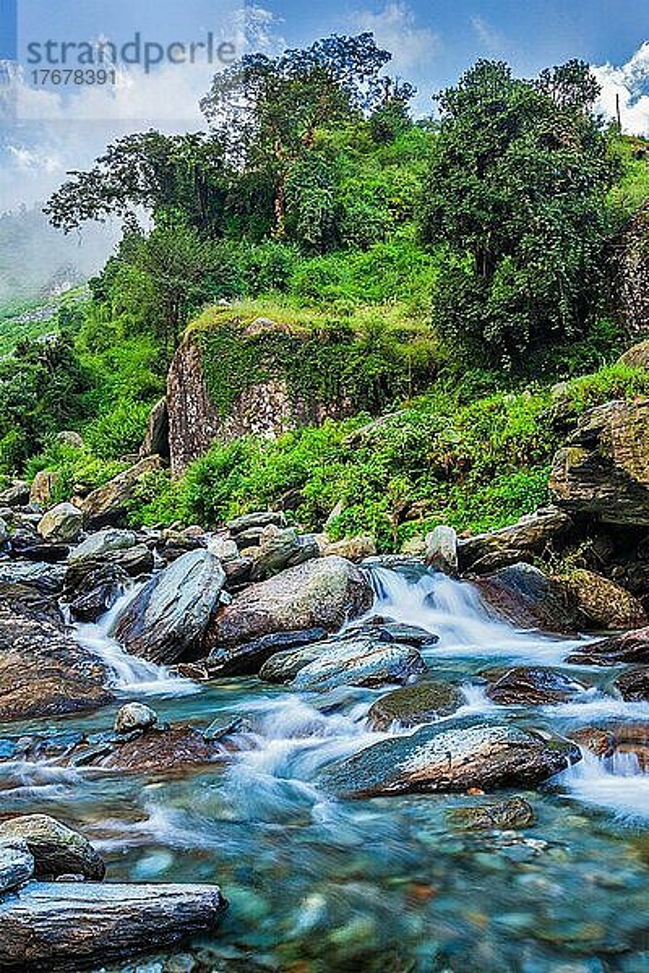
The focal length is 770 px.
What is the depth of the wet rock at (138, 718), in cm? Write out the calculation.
Opposite edges: (114, 720), (157, 720)
Physical size ≈ 32.9 cm
Size in the image = 157 - 114 = 43 px
Depth = focal length × physical size / size in the image = 770 × 32.9 / 43 = 589.1 cm
